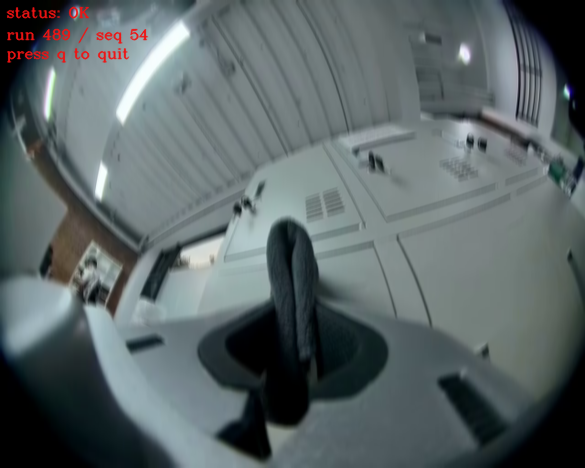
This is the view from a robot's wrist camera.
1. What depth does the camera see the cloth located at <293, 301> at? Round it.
About 4 in.
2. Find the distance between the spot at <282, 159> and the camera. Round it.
About 20 in.
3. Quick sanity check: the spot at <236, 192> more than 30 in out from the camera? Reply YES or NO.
YES.
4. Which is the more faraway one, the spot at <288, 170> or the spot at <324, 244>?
The spot at <288, 170>.
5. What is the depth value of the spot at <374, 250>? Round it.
About 6 in.
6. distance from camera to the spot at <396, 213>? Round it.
About 7 in.
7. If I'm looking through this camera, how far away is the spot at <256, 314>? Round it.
About 3 in.
